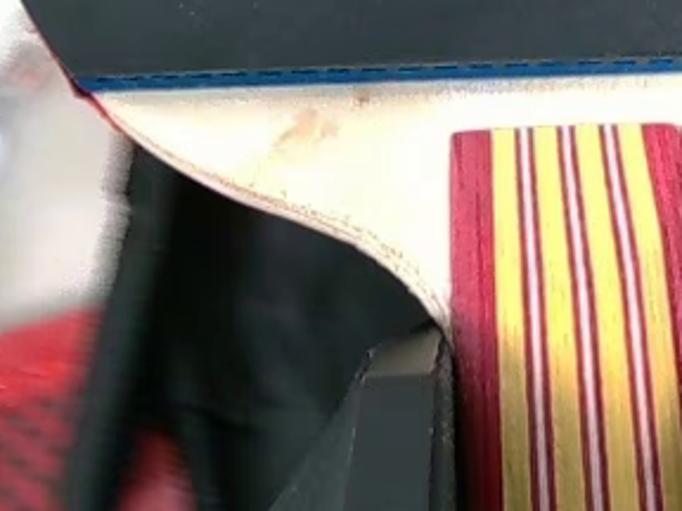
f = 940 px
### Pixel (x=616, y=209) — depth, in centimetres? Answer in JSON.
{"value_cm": 9.3}

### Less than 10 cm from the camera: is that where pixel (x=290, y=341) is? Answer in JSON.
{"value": false}

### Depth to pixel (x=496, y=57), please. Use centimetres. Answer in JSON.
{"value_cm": 10.5}

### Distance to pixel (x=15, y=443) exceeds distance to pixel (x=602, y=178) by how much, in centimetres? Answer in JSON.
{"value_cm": 5.4}

